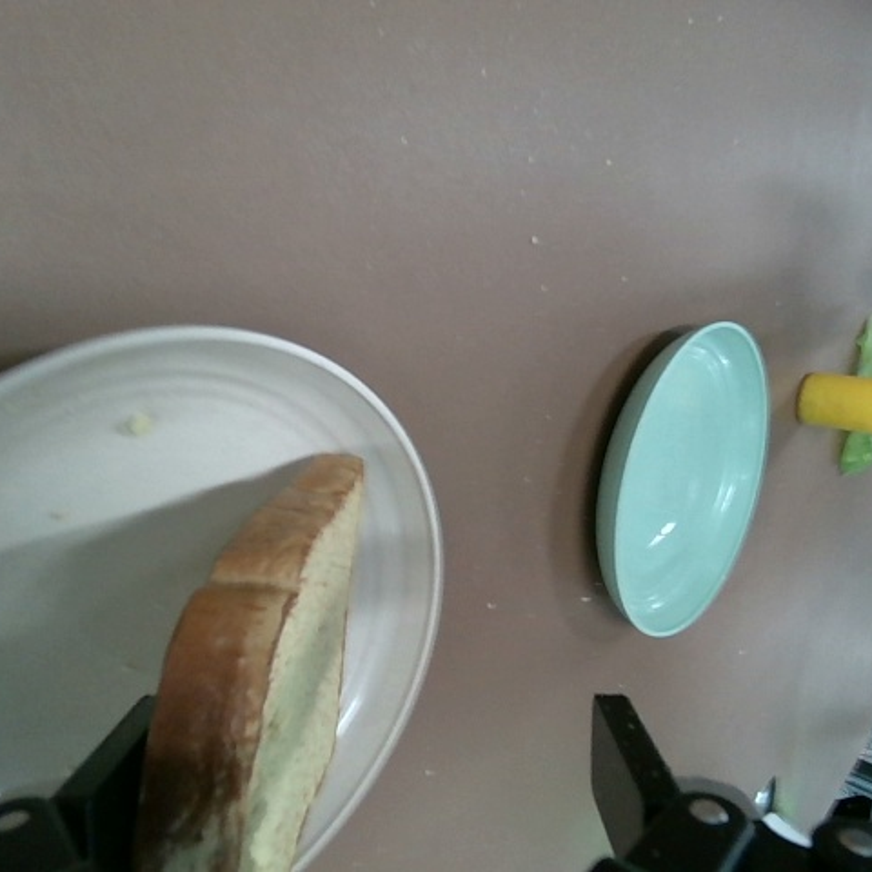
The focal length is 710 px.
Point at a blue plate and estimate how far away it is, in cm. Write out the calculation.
Position in the image: (687, 445)
Opposite edges: (646, 633), (715, 323)
Size in the image = √((715 − 646)² + (633 − 323)²) = 318 px
Actual size ≈ 19.6 cm
Distance from the camera = focal length × actual size ÷ size in the image = 710 × 19.6 ÷ 318 = 43.8 cm
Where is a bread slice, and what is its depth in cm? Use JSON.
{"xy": [242, 727], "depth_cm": 12.4}
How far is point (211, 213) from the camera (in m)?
0.212
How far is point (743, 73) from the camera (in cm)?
44.1
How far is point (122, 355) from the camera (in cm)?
18.3
